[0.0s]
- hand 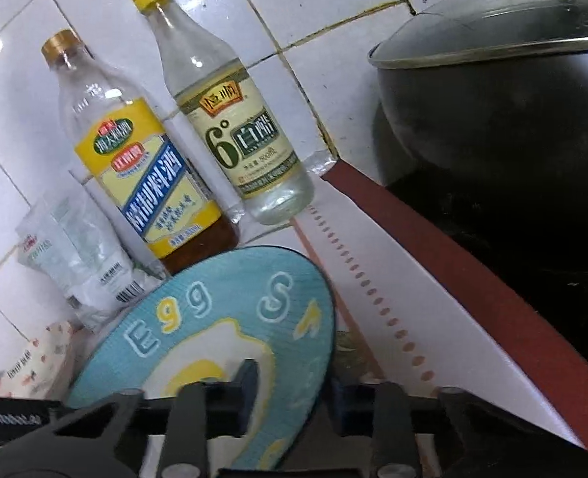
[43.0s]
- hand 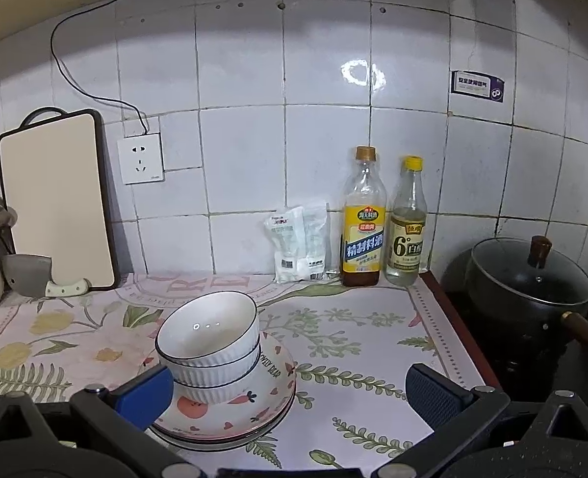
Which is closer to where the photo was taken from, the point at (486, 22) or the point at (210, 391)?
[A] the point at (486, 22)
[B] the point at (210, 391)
B

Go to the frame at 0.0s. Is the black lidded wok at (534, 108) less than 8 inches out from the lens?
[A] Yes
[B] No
A

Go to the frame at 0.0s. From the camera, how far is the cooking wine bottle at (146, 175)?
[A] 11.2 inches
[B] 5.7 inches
A

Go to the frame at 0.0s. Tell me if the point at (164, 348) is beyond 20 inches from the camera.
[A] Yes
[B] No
B

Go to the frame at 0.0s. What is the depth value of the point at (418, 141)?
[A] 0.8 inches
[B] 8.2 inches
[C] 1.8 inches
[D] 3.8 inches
B

